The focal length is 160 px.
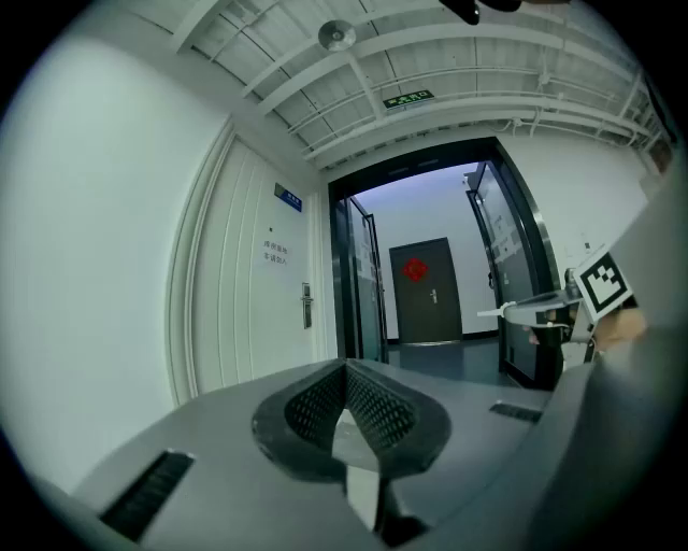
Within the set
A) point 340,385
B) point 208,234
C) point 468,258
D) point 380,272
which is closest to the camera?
point 340,385

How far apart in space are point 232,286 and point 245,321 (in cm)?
18.6

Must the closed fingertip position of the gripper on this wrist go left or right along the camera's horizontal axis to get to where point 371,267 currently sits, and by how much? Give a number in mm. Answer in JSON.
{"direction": "right", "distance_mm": 359}

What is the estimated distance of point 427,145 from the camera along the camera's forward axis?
4.284ft

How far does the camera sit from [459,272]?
3.189m

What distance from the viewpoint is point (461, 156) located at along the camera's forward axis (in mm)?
1262

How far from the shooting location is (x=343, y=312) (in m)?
1.446

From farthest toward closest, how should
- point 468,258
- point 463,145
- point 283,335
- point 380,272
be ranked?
point 468,258
point 380,272
point 463,145
point 283,335

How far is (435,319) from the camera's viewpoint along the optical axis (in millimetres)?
3269

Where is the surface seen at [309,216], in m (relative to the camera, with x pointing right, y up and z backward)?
(-0.300, 0.526, -1.383)

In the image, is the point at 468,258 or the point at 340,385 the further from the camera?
the point at 468,258

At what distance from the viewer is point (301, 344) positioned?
1052mm

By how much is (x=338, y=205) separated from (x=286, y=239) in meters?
0.906

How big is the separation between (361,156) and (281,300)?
1810 millimetres

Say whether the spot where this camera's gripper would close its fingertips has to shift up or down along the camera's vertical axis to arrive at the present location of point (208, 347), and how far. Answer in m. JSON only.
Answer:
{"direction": "down", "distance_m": 0.252}

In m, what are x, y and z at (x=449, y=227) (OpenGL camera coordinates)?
(2.564, 1.153, -3.390)

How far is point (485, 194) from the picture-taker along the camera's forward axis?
1547 mm

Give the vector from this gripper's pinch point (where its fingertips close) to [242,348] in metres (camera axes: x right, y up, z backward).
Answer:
(-0.504, -0.305, -0.580)

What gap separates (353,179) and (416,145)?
79.4 centimetres

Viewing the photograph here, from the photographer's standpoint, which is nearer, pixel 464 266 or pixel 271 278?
pixel 271 278

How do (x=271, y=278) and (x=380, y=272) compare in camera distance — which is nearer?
(x=271, y=278)

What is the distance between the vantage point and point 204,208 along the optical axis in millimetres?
587

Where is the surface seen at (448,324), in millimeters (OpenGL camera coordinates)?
(2341, -1078, -3133)

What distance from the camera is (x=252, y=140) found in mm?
858

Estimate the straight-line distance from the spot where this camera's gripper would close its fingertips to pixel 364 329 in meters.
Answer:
1.528

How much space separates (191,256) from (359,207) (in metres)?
1.924

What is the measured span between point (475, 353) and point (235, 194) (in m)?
3.690
